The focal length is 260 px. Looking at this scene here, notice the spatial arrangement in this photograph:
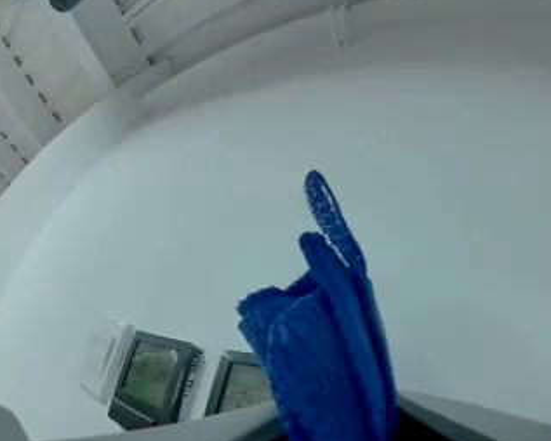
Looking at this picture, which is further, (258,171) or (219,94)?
(219,94)

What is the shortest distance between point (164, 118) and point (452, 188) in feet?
4.271

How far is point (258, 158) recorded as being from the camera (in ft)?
1.371

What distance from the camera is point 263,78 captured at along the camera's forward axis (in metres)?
0.885

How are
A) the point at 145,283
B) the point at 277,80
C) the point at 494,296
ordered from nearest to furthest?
the point at 494,296 < the point at 145,283 < the point at 277,80

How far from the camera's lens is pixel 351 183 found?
266 mm

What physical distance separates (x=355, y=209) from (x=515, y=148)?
6.97 inches

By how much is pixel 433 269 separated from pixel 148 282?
0.327m

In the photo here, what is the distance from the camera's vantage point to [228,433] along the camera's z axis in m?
0.066

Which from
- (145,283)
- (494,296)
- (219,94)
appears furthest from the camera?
(219,94)

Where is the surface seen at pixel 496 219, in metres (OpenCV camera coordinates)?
(0.159, -0.006, 0.148)

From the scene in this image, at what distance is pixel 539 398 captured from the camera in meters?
0.064

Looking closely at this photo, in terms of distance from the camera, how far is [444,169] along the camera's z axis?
214mm

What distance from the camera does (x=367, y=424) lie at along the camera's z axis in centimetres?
6.0

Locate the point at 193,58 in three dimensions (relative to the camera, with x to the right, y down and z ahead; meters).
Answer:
(-0.619, -1.116, 1.812)

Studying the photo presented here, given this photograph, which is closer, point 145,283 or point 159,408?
point 159,408

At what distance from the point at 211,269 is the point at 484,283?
0.817 feet

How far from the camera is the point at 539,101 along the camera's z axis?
222 mm

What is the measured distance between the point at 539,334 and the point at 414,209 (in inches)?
5.36

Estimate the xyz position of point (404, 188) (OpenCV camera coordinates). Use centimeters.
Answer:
(11.5, -3.3, 22.2)

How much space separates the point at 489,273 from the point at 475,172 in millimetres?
113

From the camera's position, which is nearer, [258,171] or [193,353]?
[193,353]

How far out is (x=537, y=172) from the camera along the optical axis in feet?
0.504
